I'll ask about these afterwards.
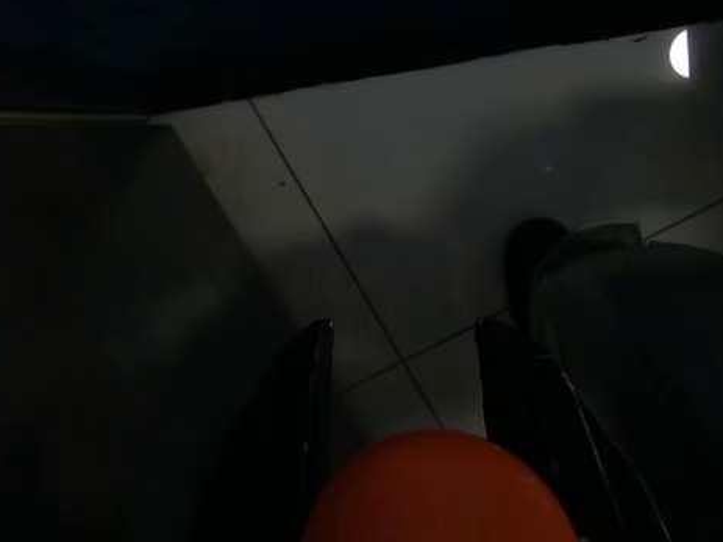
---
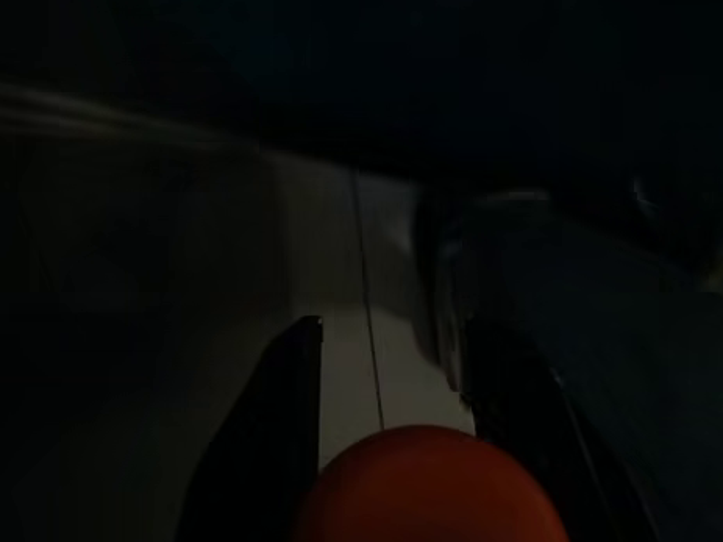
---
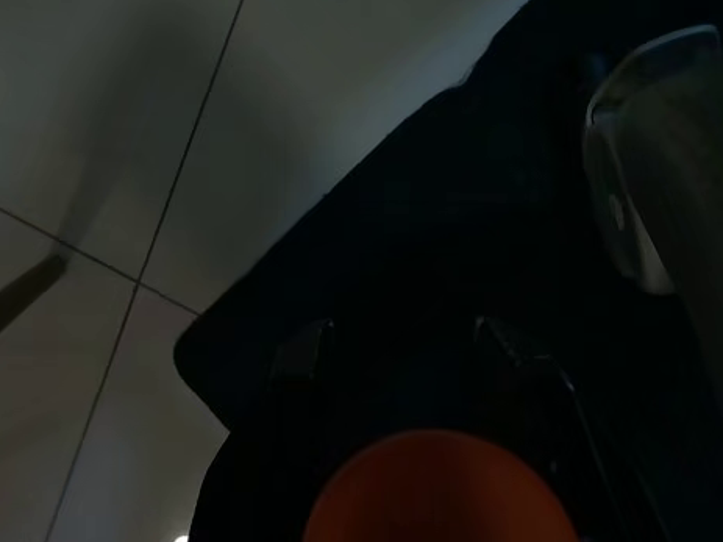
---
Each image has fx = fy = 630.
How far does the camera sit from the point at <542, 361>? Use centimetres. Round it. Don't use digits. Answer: nine centimetres
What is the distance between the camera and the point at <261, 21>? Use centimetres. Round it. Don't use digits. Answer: fifty-four centimetres
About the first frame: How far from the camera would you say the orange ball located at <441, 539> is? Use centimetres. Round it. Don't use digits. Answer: six centimetres
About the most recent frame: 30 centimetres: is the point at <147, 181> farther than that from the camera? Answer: yes
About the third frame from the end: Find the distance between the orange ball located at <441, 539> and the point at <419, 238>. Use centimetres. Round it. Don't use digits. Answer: sixty centimetres
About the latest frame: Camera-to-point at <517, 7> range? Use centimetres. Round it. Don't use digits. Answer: forty-nine centimetres
